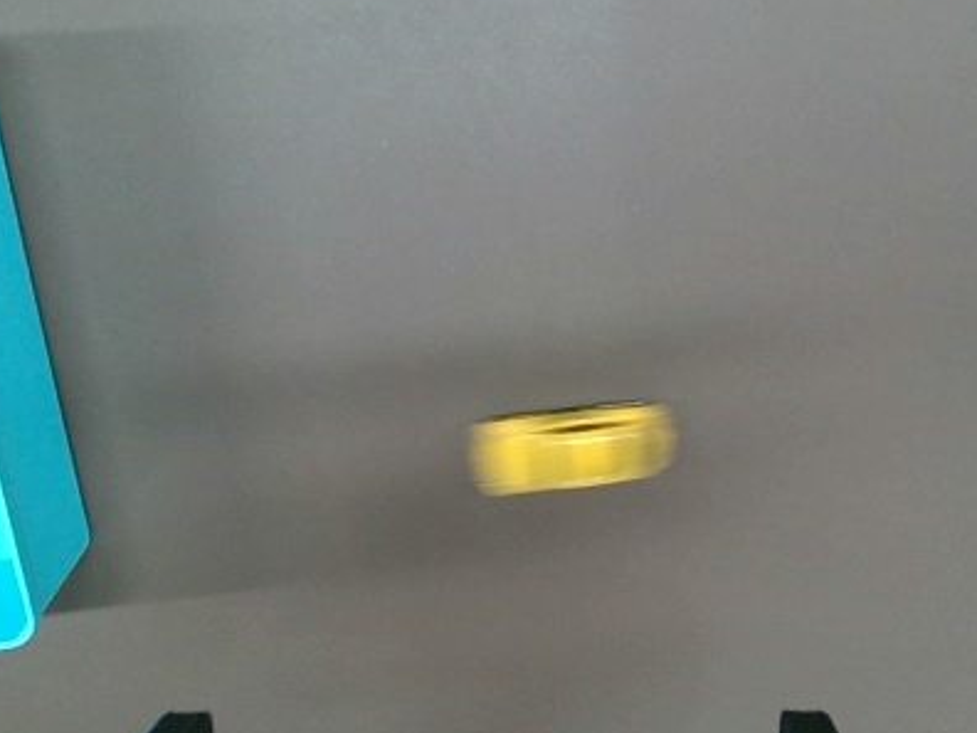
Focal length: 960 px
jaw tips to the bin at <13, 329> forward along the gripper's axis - 13.1 inches
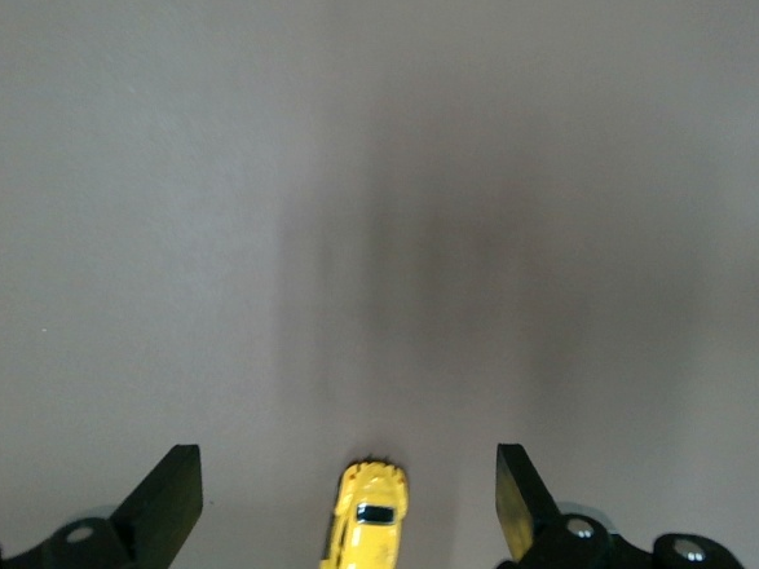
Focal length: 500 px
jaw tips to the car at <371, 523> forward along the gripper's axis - 5.1 inches
